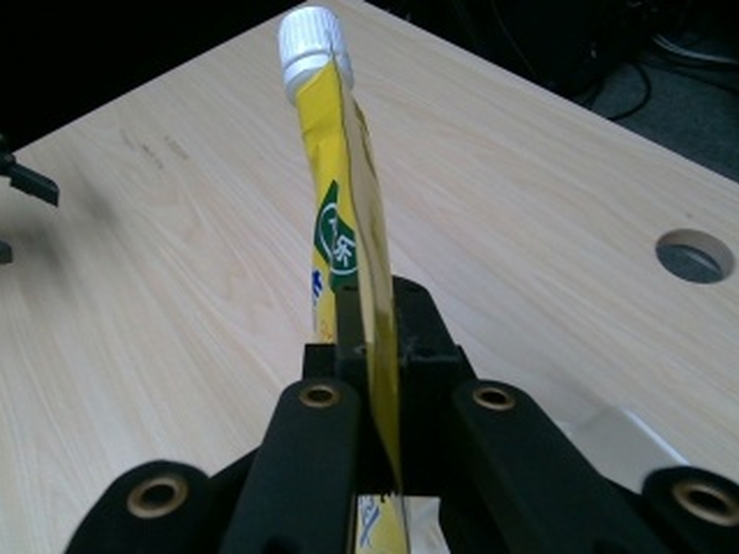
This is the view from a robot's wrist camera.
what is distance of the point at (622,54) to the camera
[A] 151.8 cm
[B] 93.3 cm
[A]
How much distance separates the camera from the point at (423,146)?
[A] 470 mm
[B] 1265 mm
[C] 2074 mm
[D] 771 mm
[A]
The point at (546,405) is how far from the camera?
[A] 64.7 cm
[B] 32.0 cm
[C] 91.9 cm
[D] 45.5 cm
[B]
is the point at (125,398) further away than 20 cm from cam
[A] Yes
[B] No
[A]
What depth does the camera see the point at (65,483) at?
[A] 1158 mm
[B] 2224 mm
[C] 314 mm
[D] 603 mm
[C]
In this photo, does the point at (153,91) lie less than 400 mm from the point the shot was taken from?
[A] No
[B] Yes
[A]
